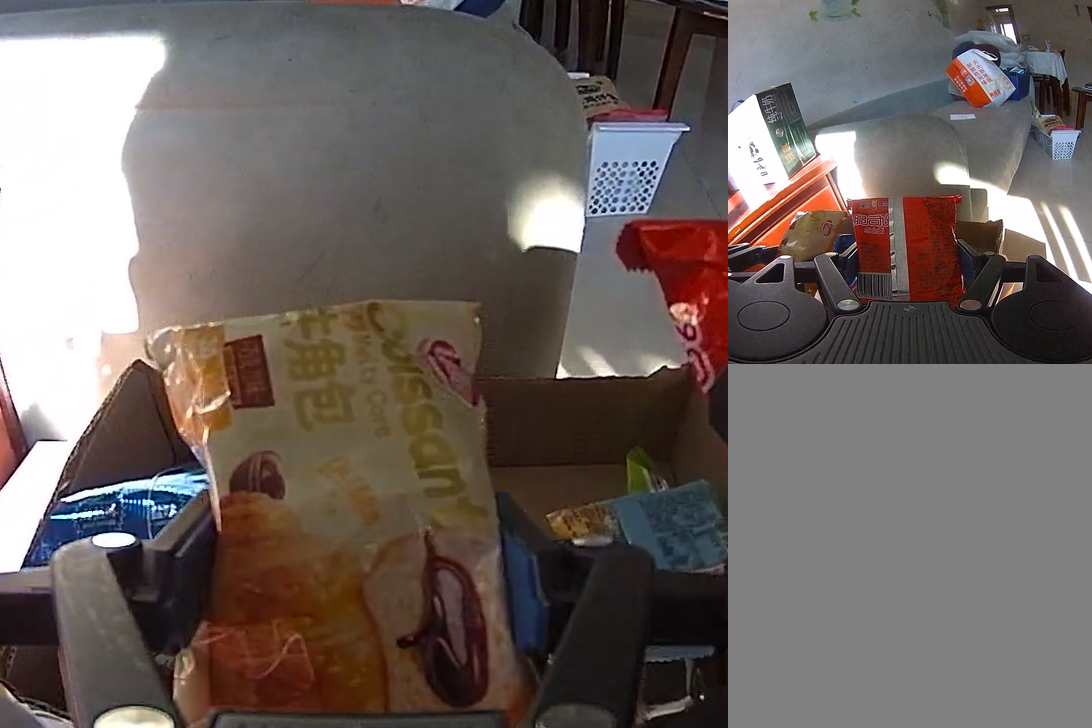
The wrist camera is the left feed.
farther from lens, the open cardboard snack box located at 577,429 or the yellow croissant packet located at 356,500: open cardboard snack box
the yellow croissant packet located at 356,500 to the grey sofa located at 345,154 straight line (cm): 22.1
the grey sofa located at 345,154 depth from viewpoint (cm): 31.9
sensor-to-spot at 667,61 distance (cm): 171.3
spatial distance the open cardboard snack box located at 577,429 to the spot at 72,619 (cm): 32.5
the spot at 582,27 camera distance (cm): 223.6
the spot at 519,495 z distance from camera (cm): 36.8
